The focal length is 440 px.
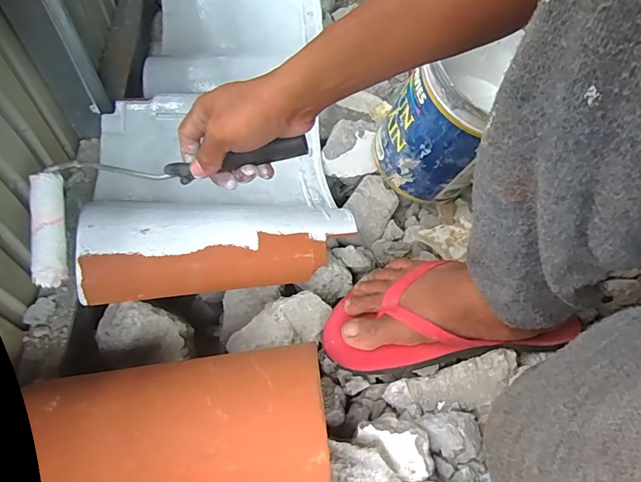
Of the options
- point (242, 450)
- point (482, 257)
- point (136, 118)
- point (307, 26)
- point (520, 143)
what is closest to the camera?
point (520, 143)

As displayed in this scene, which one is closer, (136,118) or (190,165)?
(190,165)

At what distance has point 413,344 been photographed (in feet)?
1.492

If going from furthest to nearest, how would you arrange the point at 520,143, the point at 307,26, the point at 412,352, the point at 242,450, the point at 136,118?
the point at 307,26 > the point at 136,118 > the point at 412,352 > the point at 242,450 > the point at 520,143

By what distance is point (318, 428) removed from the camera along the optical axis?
1.188 feet

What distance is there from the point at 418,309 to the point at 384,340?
48 millimetres

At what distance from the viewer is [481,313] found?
1.454ft

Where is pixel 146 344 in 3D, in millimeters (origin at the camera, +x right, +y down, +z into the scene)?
(-200, 119, 503)

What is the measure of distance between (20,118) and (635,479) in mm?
650

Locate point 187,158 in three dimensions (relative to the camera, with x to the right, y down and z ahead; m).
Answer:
(-0.130, -0.080, 0.430)

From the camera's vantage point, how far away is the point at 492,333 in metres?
0.447

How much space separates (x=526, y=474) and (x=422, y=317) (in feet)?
0.686

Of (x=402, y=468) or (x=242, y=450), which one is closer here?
(x=242, y=450)

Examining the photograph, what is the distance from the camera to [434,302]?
17.68 inches

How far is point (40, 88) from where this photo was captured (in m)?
0.571

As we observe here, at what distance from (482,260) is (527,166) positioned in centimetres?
13.6

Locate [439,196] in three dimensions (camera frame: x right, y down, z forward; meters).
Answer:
(0.176, -0.066, 0.649)

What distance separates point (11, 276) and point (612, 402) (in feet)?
1.835

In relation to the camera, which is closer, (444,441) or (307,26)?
(444,441)

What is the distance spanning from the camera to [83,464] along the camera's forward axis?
1.166ft

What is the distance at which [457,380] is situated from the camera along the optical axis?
459 mm

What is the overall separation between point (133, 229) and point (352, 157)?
0.365m

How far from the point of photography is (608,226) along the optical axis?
26.3 cm
